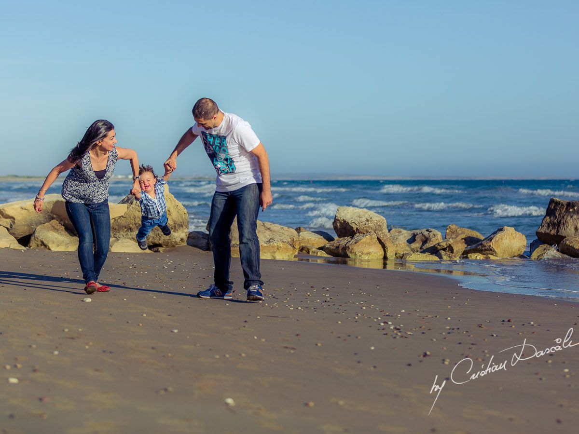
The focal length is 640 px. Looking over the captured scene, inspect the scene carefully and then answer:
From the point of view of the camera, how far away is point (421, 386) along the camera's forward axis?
3.33 metres

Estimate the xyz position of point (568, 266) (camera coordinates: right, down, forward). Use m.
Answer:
(4.53, 0.81, 10.48)

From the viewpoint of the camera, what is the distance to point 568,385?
350 cm

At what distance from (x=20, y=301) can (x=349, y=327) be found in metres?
2.60

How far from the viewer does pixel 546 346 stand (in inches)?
172

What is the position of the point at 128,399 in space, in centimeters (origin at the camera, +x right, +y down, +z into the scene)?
(-74, 83, 291)

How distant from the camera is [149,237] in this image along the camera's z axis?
11.2 metres

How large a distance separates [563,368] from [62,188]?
441cm

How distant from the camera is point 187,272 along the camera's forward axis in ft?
26.5

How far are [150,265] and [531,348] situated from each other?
5.48m

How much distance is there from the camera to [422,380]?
3445 millimetres

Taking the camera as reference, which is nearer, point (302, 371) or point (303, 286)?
point (302, 371)

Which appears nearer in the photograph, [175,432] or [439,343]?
[175,432]

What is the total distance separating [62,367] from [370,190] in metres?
49.3

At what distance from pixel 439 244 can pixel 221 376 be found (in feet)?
34.3

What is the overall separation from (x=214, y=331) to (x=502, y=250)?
922 centimetres

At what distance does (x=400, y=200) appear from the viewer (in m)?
37.2

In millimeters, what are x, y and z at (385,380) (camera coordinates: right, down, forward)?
(509, 869, 3415)

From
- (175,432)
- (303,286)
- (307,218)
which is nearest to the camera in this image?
(175,432)

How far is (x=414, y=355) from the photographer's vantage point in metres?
3.96

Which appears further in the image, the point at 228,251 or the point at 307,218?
the point at 307,218

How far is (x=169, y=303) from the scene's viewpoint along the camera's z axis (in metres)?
5.46

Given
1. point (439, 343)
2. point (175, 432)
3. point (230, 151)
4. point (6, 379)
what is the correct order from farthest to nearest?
1. point (230, 151)
2. point (439, 343)
3. point (6, 379)
4. point (175, 432)
